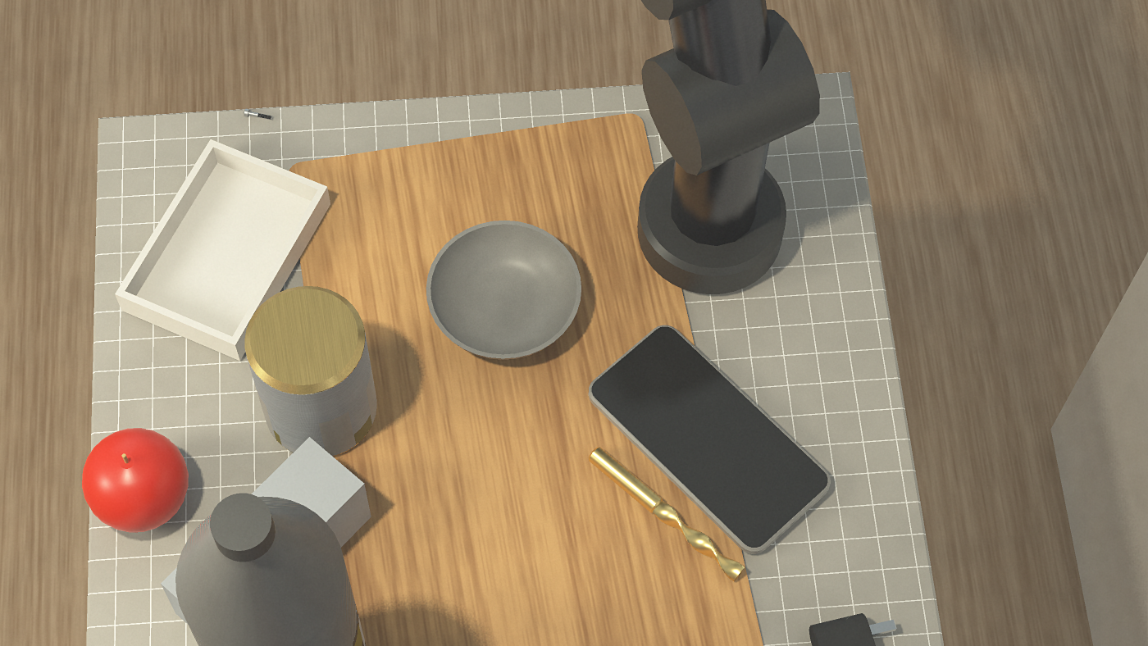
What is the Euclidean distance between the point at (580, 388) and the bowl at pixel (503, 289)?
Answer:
~0.09 meters.
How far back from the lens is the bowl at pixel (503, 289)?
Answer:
~1.42 meters.
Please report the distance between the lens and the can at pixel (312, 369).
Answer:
~1.28 meters.
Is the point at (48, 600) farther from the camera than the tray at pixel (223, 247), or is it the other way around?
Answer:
The point at (48, 600).
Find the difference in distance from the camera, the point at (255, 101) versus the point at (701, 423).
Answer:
~0.98 meters.
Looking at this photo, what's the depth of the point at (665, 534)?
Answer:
~1.35 meters.
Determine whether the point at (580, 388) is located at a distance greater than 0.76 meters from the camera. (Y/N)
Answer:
Y.
